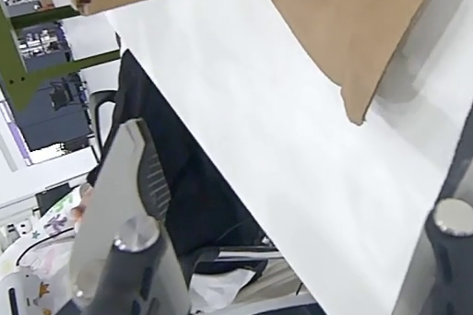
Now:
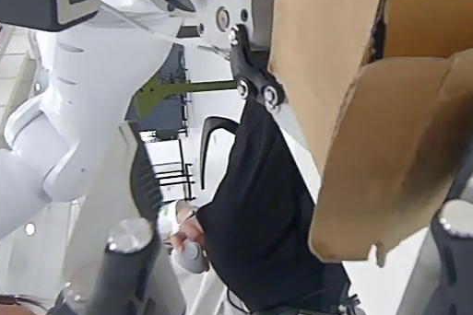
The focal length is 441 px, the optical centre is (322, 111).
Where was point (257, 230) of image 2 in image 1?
hidden
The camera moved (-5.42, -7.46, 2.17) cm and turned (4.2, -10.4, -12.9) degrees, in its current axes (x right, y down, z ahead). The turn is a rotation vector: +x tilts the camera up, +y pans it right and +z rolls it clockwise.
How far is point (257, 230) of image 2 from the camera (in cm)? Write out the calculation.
Same point in image 1: hidden, so can't triangulate
Depth by eye ≈ 62.4 cm
